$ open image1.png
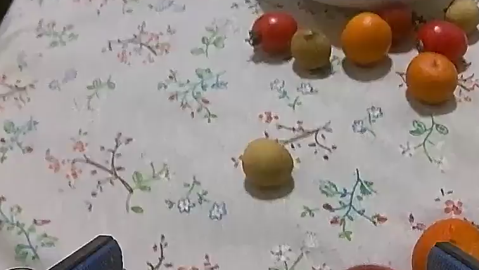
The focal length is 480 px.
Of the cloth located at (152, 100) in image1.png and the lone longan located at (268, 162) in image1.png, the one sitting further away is the cloth.
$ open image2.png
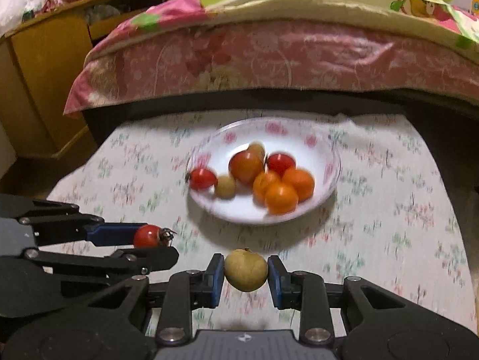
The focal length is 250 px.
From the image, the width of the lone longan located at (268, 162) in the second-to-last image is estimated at 2.6 centimetres.
